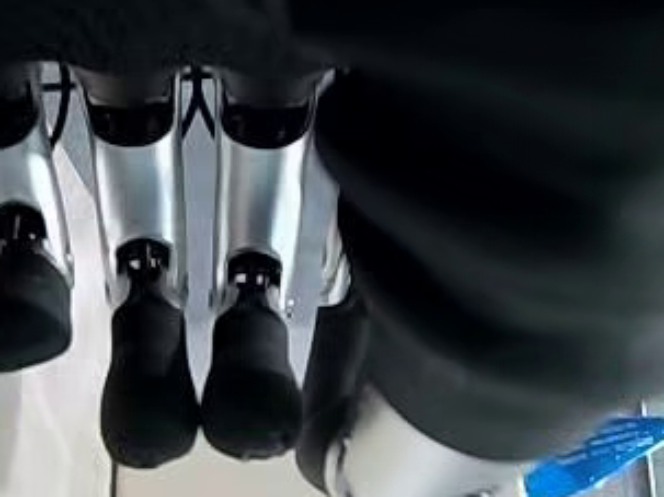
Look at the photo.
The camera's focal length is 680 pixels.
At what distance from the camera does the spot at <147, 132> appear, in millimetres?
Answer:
Approximately 127 mm
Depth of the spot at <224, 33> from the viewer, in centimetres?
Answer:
Approximately 7.7 cm
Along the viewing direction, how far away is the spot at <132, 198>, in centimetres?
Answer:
Approximately 13.8 cm
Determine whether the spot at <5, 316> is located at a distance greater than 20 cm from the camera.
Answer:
No
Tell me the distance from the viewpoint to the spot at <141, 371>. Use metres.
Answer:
Approximately 0.123 m
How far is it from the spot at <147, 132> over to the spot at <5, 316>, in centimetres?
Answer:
Approximately 4.4 cm
